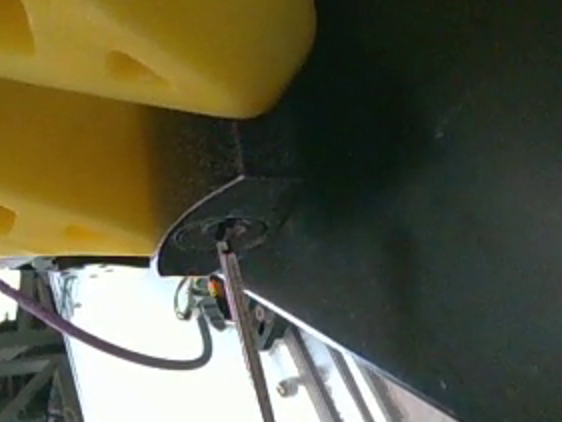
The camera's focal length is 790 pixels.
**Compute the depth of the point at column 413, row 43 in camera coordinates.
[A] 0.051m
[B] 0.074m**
B

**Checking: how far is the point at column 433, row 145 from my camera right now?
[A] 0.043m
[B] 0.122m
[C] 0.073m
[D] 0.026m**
C

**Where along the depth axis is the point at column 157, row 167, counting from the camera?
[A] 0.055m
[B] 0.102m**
B

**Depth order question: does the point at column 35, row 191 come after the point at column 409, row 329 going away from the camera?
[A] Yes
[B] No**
A

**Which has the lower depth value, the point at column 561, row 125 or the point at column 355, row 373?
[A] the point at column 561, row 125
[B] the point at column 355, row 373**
A

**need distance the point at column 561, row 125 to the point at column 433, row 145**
0.015m.

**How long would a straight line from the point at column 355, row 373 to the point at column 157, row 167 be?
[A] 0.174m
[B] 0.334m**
B

